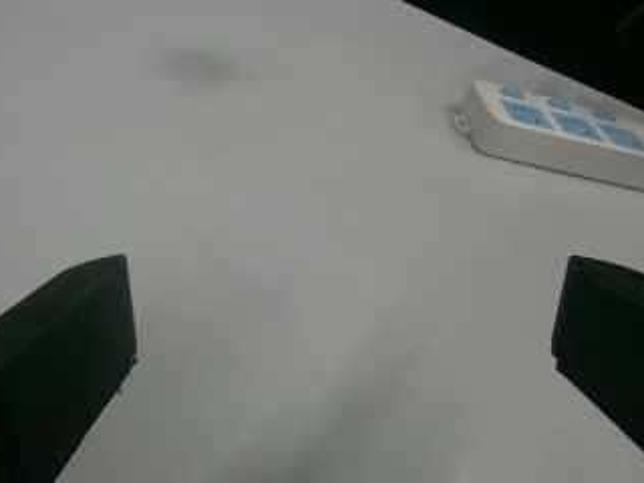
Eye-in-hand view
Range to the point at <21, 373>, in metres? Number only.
0.057
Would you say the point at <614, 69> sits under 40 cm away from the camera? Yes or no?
no
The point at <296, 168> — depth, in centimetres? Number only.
26.0
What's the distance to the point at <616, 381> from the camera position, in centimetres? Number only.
7.2
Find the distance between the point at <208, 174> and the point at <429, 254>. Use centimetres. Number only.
12.7
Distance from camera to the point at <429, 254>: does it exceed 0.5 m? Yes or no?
no
